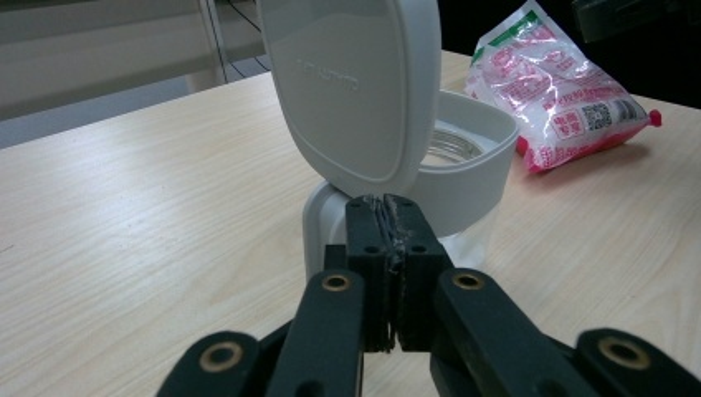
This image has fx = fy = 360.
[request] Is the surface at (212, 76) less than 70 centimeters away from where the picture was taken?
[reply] no
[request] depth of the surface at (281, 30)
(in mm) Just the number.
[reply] 125
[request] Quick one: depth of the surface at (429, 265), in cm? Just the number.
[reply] 7.9
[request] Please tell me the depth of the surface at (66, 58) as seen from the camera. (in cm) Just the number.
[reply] 135.8
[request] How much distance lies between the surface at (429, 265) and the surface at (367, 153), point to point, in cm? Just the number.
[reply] 5.3
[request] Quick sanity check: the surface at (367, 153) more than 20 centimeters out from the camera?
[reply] no
